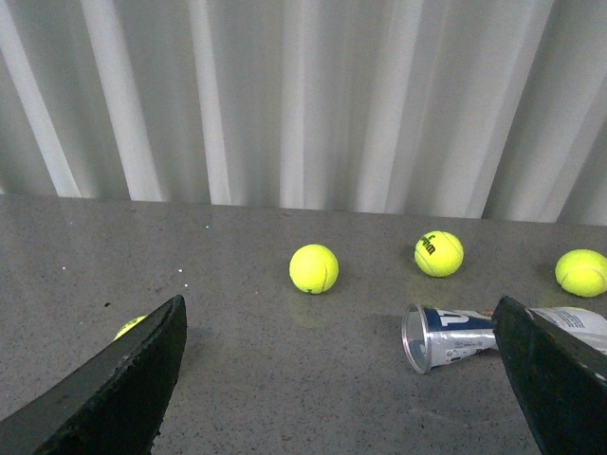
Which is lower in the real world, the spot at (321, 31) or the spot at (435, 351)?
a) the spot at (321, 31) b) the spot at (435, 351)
b)
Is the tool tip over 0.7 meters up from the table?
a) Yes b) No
b)
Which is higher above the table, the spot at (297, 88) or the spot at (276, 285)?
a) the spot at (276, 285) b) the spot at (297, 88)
b)
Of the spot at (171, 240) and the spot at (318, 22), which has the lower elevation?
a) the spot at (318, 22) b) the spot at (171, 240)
b)
